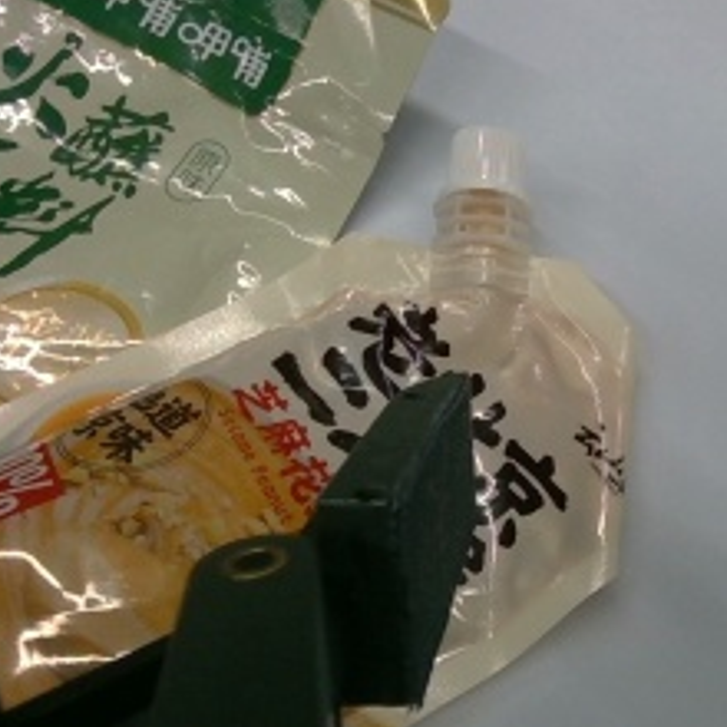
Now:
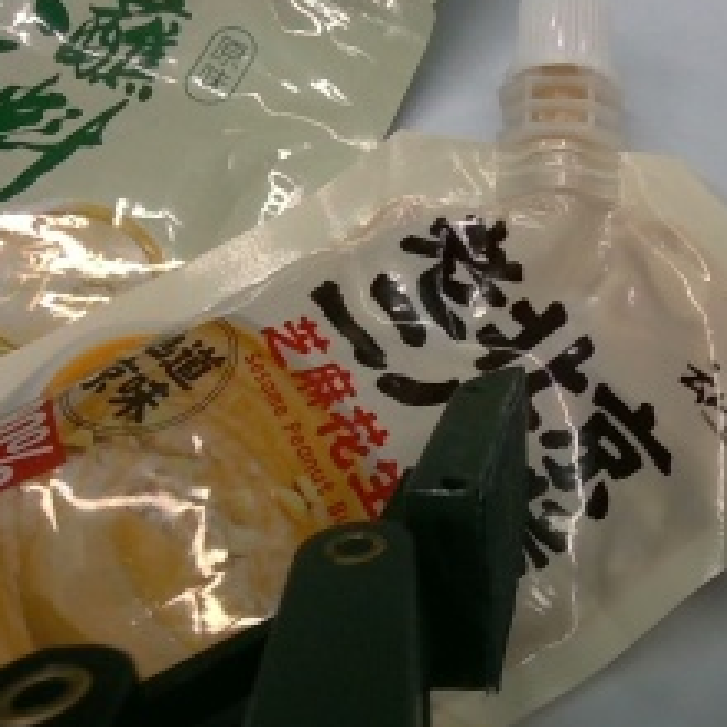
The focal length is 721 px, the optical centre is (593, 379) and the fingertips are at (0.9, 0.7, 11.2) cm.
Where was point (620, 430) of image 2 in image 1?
[526, 476]
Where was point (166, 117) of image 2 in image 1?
[148, 211]
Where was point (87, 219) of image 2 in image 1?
[77, 294]
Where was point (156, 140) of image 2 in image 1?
[139, 230]
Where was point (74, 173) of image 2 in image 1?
[66, 255]
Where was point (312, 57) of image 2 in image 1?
[277, 169]
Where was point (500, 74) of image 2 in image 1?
[435, 192]
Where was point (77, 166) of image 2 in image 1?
[69, 250]
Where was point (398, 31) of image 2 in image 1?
[351, 153]
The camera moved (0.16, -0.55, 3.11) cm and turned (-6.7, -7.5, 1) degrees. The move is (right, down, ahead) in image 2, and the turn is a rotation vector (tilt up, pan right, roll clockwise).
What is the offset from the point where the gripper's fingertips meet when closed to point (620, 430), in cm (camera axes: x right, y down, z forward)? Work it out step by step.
In image 1: (526, 476)
Lens distortion: small
Without the rotation = (526, 476) rotated by (6.7, 7.5, -1) degrees = (622, 391)
Disparity in y = 391 - 430 = -39 px
Pixels from centre = 391 - 379 = 12 px
Depth = (focal length * move down - pixels from centre * move ahead) / disparity = (721 * (-0.55) - 12 * 3.11) / (-39) = (-396.55 - 37.32) / (-39) = -433.87 / (-39) = 11.1 cm
Right of the camera = (x - centre x) * depth / focal length = (620 - 593) * 11.1 / 721 = 0.4 cm
Down from the camera = (y - centre y) * depth / focal length = (430 - 379) * 11.1 / 721 = 0.8 cm
From the fingertips = (right, down, depth) - fingertips = (0.4, 0.8, 11.1) - (0.9, 0.7, 11.2) = (-0.5, 0.1, -0.1) cm
Is that point where the fingertips would close? yes
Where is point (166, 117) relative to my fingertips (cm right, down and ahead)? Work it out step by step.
In image 1: (148, 211)
Lens distortion: small
Without the rotation = (148, 211) rotated by (6.7, 7.5, -1) degrees = (254, 141)
Disparity in x = 254 - 166 = 88 px
Pixels from centre = 254 - 593 = -339 px
Depth = (focal length * move right - pixels from centre * move ahead) / disparity = (721 * 0.16 - (-339) * 3.11) / 88 = (115.36 - (-1054.29)) / 88 = 1169.65 / 88 = 13.3 cm
Right of the camera = (x - centre x) * depth / focal length = (166 - 593) * 13.3 / 721 = -7.9 cm
Down from the camera = (y - centre y) * depth / focal length = (117 - 379) * 13.3 / 721 = -4.8 cm
From the fingertips = (right, down, depth) - fingertips = (-7.9, -4.8, 13.3) - (0.9, 0.7, 11.2) = (-8.8, -5.5, 2.1) cm
Is that point where the fingertips would close? no
